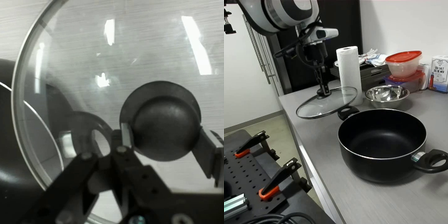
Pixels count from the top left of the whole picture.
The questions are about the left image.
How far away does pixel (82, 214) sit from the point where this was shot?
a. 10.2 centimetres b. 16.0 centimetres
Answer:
a
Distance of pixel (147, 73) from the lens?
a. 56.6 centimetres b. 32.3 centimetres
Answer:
b
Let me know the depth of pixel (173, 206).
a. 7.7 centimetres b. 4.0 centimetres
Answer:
a
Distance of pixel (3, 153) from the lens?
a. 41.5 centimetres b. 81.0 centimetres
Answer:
a
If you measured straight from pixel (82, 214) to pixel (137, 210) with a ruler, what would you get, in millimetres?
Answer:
29 millimetres
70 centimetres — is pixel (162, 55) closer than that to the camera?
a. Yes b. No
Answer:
a
